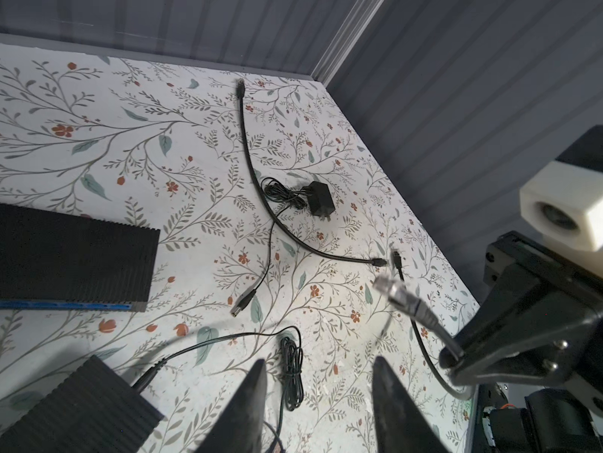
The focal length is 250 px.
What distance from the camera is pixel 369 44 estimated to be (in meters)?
0.62

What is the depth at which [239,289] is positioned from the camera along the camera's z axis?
0.30m

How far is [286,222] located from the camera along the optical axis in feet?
1.26

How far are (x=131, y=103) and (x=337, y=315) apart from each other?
369 millimetres

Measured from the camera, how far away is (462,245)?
2.056ft

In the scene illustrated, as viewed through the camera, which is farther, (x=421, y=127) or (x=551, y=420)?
(x=421, y=127)

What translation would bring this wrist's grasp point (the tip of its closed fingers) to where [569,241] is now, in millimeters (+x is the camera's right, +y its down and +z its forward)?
(125, -44, 20)

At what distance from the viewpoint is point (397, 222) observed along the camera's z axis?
1.858 ft

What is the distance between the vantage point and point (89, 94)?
0.31m

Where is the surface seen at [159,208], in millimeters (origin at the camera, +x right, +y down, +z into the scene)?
(-153, -18, 290)

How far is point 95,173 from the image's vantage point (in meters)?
0.27

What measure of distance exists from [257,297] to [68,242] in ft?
0.57

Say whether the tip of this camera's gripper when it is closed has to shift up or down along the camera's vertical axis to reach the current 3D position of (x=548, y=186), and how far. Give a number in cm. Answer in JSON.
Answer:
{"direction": "up", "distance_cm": 6.9}

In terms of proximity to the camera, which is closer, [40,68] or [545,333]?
[545,333]

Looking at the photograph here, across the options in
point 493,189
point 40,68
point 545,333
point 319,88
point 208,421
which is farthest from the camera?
point 319,88

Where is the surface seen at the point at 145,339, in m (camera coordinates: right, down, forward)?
(-0.134, 0.091, 0.230)

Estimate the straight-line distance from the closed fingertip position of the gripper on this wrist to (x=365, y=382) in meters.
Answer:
0.28

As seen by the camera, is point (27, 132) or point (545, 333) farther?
point (27, 132)

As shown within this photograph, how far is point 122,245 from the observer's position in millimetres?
230

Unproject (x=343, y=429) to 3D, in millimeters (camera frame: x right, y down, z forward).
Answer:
(48, 214, 284)

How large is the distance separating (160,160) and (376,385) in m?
0.33

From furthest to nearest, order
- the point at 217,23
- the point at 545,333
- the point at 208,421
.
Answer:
1. the point at 217,23
2. the point at 208,421
3. the point at 545,333

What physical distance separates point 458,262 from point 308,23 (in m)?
0.65

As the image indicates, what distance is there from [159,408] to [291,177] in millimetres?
327

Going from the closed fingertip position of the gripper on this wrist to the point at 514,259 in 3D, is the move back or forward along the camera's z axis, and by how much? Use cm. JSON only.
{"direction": "forward", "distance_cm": 7.2}

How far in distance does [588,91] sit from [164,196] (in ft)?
2.30

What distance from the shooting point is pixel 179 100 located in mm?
379
